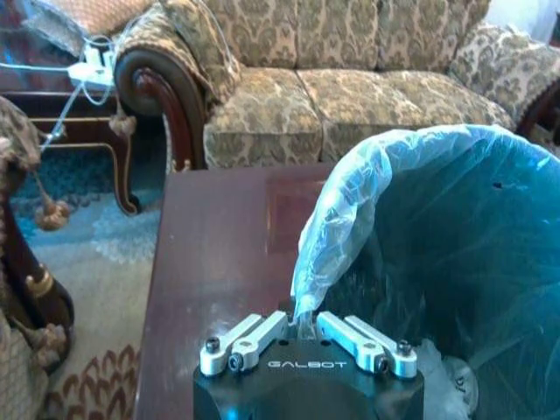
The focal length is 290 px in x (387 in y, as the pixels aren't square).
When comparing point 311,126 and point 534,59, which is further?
point 534,59

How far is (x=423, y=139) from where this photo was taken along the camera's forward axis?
0.20 metres

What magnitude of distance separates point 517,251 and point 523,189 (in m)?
0.05

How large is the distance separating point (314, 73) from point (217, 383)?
1.71 metres

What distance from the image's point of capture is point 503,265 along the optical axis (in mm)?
246

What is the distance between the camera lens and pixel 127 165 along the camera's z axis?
4.355 feet

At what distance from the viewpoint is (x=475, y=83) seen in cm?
172.8

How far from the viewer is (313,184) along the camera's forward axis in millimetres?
849

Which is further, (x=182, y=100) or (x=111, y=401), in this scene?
(x=182, y=100)

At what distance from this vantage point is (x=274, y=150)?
127.1 cm

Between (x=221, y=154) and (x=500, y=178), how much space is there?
1127 mm

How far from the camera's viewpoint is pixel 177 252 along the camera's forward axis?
2.110 ft

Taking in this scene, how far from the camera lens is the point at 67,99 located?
3.734ft

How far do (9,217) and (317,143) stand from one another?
105.9 centimetres

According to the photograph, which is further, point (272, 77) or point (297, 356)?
point (272, 77)

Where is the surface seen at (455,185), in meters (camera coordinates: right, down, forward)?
(0.139, -0.016, 0.229)

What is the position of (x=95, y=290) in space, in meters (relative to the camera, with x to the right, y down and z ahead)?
(-0.787, 0.245, 1.183)

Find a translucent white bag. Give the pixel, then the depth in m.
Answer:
(350, 188), 0.177 m
